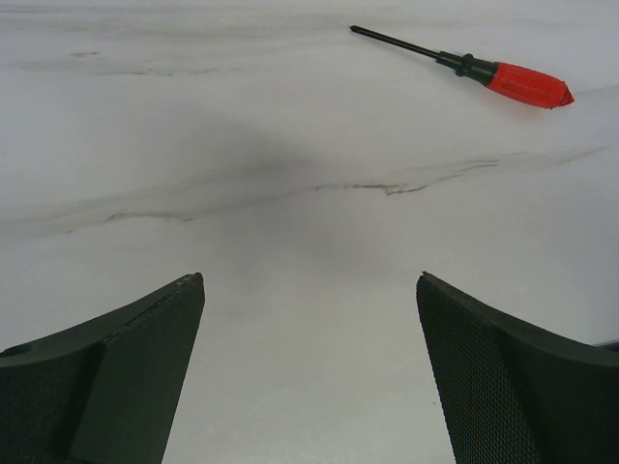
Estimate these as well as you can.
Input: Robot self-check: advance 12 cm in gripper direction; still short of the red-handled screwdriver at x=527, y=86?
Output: yes
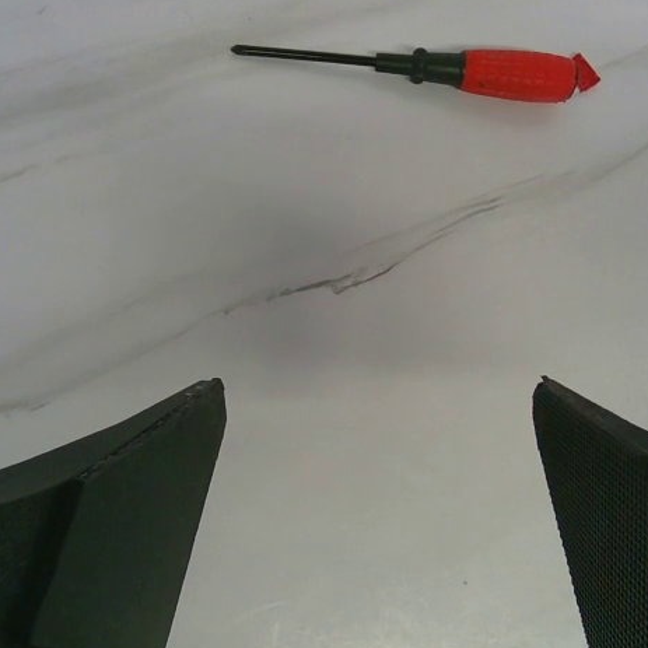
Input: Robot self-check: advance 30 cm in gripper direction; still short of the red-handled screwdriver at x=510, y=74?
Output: no
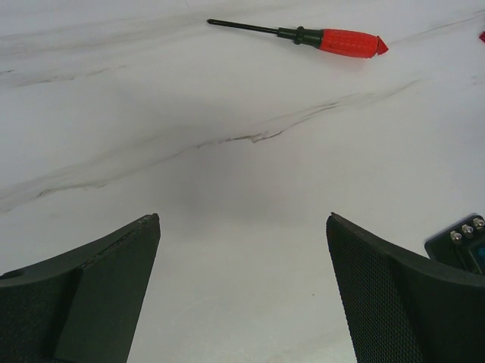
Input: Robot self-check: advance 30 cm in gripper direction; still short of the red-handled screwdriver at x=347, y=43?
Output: no
